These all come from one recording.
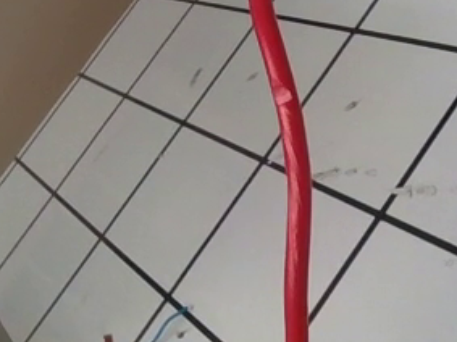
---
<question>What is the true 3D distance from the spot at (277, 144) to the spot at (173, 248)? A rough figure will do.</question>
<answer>Around 9 cm.</answer>
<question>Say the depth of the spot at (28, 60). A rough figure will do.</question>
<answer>Around 68 cm.</answer>
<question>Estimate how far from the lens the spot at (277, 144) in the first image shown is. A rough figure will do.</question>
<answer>Around 39 cm.</answer>
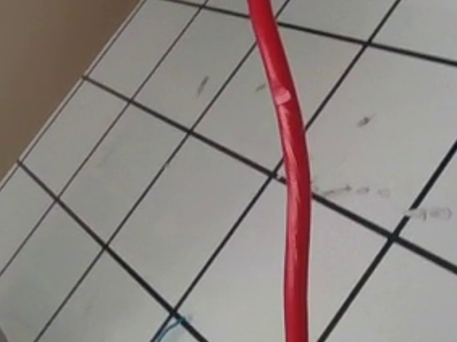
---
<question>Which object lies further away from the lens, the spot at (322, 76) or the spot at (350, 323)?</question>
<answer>The spot at (322, 76).</answer>
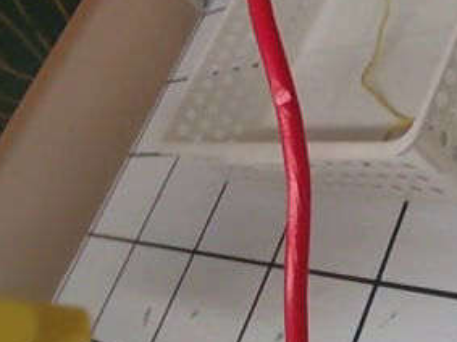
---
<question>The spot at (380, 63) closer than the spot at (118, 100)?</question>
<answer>Yes.</answer>
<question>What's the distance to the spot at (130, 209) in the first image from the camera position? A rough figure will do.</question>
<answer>Around 46 cm.</answer>
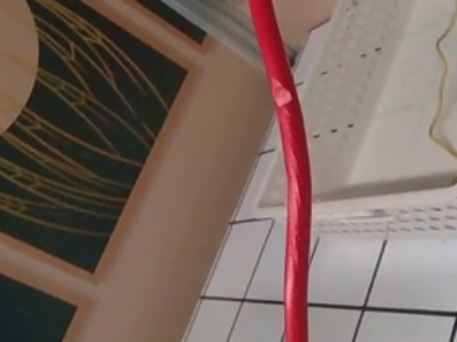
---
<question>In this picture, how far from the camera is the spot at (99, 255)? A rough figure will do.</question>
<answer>Around 80 cm.</answer>
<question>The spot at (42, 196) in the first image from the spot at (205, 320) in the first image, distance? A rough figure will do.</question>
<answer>Around 25 cm.</answer>
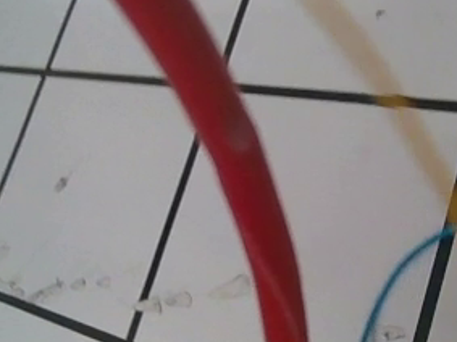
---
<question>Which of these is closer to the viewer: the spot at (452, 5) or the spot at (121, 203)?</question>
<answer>The spot at (452, 5).</answer>
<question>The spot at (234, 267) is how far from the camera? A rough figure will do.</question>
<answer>Around 21 cm.</answer>
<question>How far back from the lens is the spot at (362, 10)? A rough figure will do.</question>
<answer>Around 22 cm.</answer>
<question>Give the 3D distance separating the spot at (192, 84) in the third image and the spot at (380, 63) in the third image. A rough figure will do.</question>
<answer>Around 15 cm.</answer>
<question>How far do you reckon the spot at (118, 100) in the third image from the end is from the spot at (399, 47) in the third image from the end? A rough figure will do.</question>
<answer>Around 43 cm.</answer>
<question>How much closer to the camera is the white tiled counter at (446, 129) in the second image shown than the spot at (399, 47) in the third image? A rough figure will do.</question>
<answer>17 cm.</answer>
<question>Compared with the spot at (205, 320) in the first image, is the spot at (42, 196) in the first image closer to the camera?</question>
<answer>No.</answer>
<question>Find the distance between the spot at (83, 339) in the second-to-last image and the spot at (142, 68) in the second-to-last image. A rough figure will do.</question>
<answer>Around 36 cm.</answer>
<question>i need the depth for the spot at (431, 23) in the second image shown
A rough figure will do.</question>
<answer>Around 37 cm.</answer>
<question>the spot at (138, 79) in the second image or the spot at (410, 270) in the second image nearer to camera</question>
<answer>The spot at (410, 270) in the second image.</answer>
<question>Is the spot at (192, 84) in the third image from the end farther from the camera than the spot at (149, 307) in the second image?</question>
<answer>Yes.</answer>
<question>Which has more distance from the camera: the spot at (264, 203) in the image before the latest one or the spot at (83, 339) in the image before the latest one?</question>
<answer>The spot at (83, 339) in the image before the latest one.</answer>
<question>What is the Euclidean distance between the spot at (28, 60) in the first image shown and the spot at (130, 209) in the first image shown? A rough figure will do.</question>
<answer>Around 29 cm.</answer>
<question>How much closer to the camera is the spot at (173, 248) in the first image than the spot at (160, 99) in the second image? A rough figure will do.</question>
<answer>11 cm.</answer>
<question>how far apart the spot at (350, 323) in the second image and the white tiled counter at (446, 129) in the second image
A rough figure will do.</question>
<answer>Around 11 cm.</answer>
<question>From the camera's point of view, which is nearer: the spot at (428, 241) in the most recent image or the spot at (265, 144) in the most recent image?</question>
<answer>The spot at (428, 241) in the most recent image.</answer>
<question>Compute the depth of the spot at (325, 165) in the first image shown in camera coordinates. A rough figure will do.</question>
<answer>Around 35 cm.</answer>
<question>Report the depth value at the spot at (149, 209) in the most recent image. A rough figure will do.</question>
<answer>Around 24 cm.</answer>
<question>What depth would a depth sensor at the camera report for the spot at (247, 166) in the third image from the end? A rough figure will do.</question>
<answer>Around 47 cm.</answer>
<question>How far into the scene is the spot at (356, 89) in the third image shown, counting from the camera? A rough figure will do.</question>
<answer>Around 50 cm.</answer>
